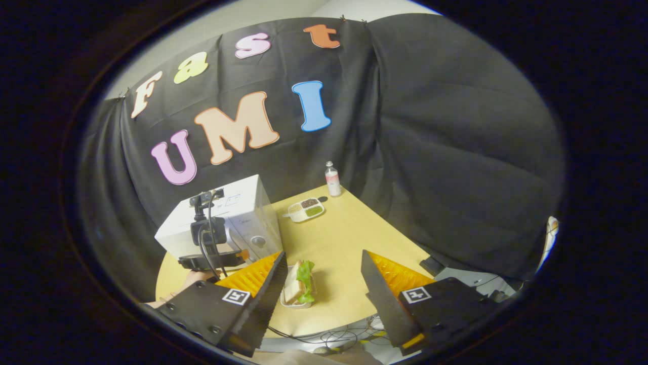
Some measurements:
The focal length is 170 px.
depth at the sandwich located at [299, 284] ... 26.1 cm
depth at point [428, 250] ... 79.3 cm
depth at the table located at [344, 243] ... 51.5 cm
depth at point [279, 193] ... 86.6 cm
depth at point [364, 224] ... 57.9 cm
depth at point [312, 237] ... 57.5 cm
